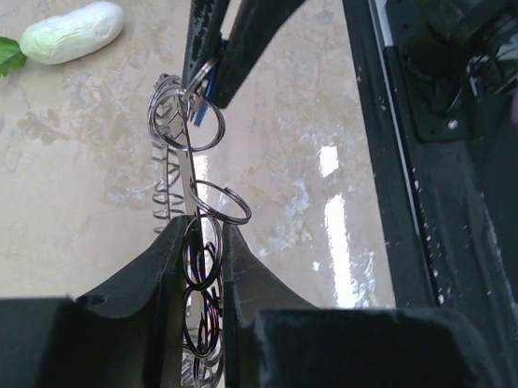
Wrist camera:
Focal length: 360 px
**Question:** Give an estimate of the overall length of the white radish near [59, 39]. [inches]
**Answer:** 5.0

